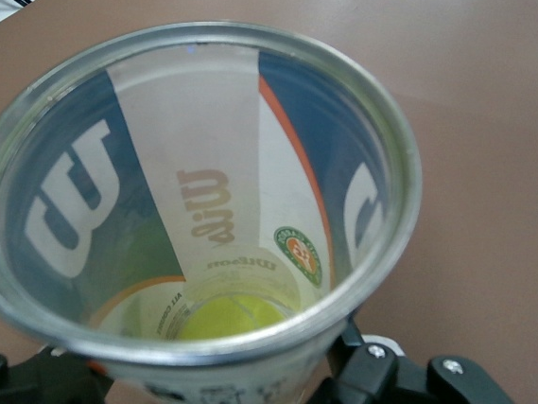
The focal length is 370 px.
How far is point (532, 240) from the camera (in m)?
0.314
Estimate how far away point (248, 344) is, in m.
0.079
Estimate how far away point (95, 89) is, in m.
0.143
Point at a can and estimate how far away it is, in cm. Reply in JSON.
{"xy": [184, 207], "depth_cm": 18.7}
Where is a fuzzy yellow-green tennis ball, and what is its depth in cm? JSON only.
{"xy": [226, 316], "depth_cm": 22.1}
